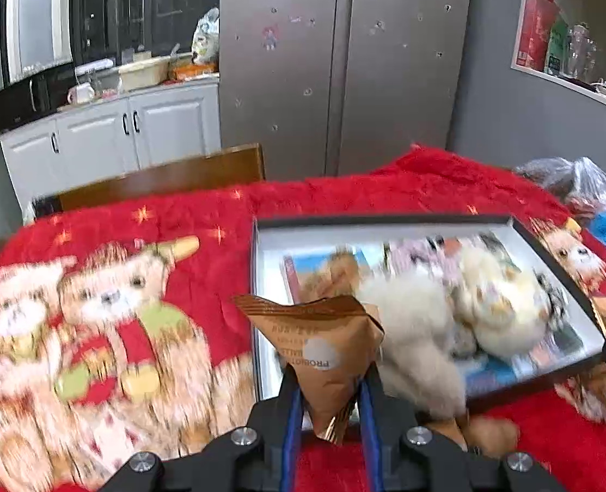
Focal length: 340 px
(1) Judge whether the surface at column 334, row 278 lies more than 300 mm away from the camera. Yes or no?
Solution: no
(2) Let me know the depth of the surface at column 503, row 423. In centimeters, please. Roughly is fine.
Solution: It's 16 cm away.
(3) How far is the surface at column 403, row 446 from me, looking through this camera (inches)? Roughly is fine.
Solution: About 3 in from the camera.
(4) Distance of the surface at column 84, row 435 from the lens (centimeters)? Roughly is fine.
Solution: The depth is 17 cm.
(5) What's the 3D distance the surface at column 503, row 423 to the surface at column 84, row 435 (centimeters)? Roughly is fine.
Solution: Somewhere around 29 cm.
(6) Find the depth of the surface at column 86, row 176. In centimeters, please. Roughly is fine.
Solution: Close to 147 cm.
